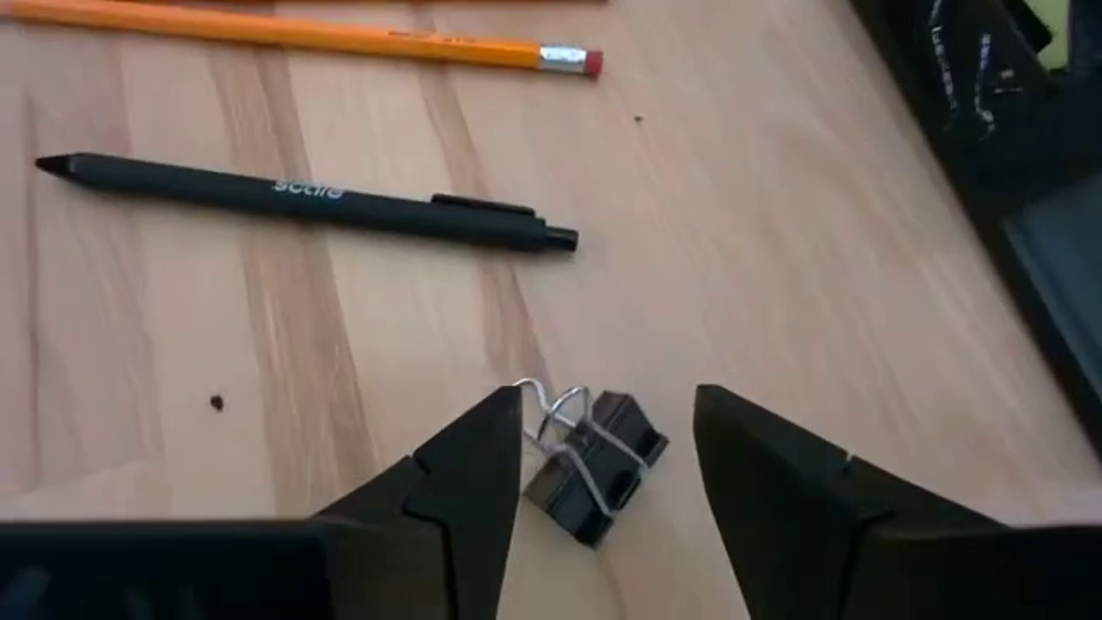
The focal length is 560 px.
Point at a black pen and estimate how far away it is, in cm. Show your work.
Pixel: (302, 198)
Edge pixels: (36, 161), (577, 236)
Span in pixels = sqrt((577 - 36)^2 + (236 - 161)^2) = 546 px
Actual span: about 14.6 cm
Distance from the camera = focal length * actual span / span in pixels = 560 * 14.6 / 546 = 15.0 cm
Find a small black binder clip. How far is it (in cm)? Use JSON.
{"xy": [589, 464], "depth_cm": 12.8}
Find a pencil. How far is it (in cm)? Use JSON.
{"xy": [312, 33], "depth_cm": 17.1}
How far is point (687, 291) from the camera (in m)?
0.160
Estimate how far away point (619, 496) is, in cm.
13.4
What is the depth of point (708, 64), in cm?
18.8
